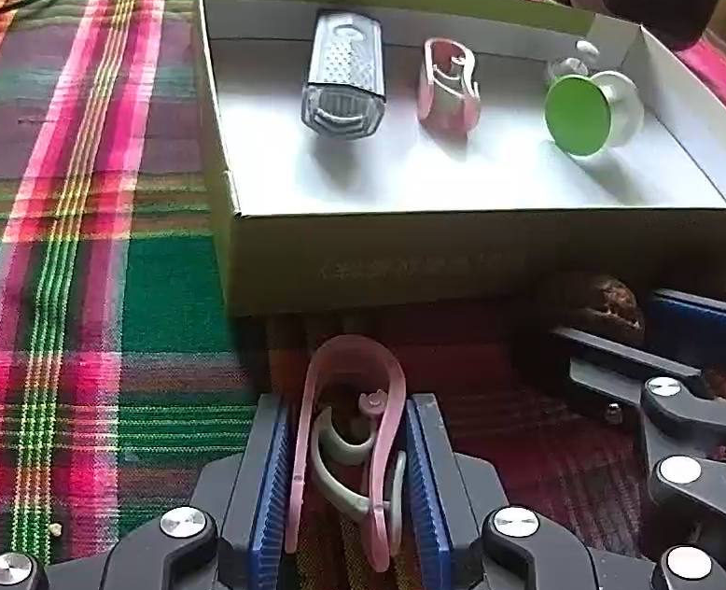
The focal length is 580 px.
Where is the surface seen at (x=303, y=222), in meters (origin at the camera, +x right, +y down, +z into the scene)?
(-0.012, -0.015, 0.117)

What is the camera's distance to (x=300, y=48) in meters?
0.226

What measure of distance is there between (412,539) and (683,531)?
0.059m

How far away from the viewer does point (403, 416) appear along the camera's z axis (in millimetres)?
116

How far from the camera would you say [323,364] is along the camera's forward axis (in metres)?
0.121

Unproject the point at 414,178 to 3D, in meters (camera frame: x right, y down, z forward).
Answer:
(0.017, -0.039, 0.190)

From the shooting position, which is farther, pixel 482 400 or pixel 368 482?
pixel 482 400

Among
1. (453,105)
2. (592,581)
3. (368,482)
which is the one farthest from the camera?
(453,105)

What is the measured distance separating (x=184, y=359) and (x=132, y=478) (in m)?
0.032

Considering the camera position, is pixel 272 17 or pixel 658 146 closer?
pixel 272 17

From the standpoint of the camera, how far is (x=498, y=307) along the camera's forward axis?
0.540ft

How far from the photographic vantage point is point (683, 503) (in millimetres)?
76

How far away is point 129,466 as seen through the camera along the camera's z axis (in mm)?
114

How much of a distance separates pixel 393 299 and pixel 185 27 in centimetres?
16.2

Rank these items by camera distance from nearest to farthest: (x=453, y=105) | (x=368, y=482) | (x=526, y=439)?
1. (x=368, y=482)
2. (x=526, y=439)
3. (x=453, y=105)

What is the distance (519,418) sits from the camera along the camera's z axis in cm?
14.4

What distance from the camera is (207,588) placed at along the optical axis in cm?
7.1

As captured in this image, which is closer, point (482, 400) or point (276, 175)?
point (482, 400)

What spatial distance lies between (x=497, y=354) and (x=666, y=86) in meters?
0.206

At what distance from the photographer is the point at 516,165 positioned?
20.9cm

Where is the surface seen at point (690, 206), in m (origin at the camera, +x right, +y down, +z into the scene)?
(0.102, -0.026, 0.158)

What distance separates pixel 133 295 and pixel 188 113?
0.080 m

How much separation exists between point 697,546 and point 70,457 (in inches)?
4.81
